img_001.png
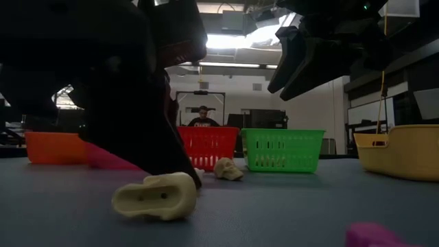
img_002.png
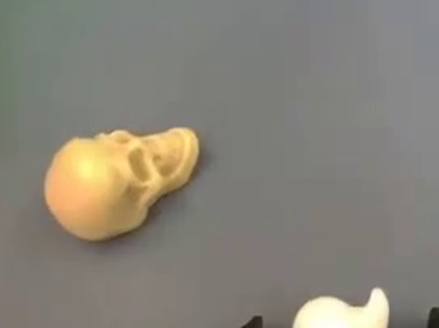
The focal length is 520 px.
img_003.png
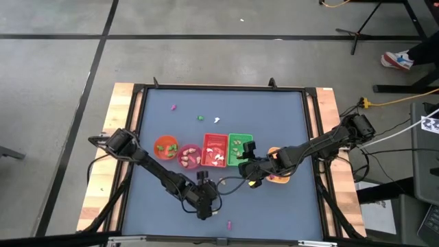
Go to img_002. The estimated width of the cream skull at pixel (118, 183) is 0.9in.
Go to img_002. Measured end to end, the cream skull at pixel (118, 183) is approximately 1.2in.
